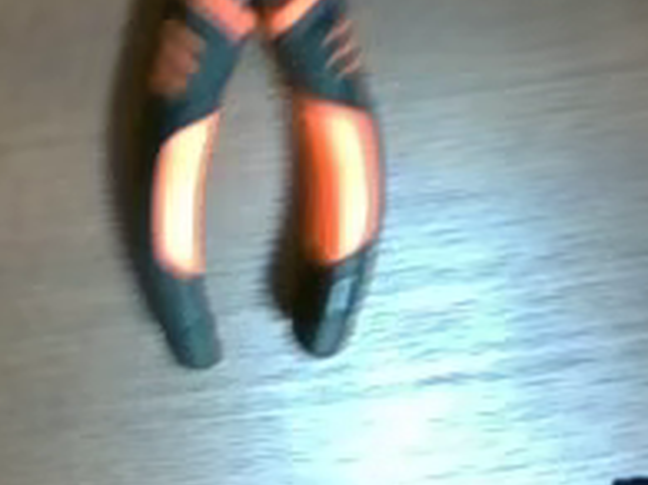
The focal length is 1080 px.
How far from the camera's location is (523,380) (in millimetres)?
298

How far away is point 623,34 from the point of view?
0.872 ft

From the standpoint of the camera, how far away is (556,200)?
0.915ft

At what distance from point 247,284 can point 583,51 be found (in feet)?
0.308

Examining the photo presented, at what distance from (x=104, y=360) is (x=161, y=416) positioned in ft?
0.072

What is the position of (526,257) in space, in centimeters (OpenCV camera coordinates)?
(4.7, 0.3, 28.3)

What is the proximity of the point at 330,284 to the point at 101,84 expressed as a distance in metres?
0.068

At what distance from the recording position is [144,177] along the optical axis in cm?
23.5

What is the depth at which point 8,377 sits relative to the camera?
9.97 inches

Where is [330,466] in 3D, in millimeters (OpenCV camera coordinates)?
(0, 57, 291)

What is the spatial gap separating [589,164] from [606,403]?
6.8cm

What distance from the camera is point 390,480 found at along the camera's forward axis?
11.75 inches

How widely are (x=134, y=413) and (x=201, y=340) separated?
35mm

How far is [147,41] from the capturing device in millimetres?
231

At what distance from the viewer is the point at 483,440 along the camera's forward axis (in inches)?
11.89

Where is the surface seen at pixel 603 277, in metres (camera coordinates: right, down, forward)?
(0.067, 0.008, 0.292)

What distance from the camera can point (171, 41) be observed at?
22.0 centimetres

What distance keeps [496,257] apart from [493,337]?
0.022 metres
